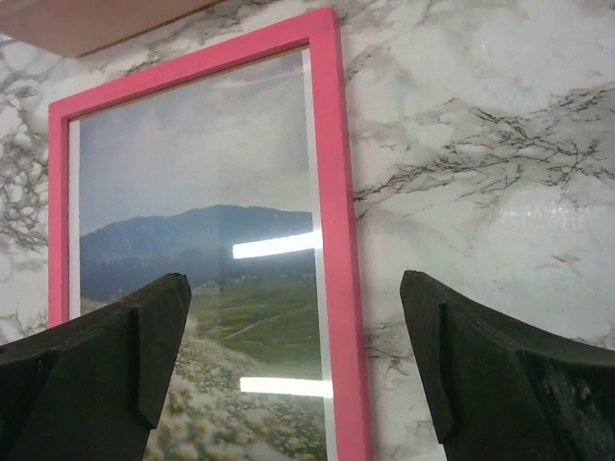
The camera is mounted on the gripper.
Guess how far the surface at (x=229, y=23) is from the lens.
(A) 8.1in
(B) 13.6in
B
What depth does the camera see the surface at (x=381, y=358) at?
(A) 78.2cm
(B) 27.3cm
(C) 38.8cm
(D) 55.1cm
B
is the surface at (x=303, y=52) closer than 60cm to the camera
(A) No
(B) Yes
B
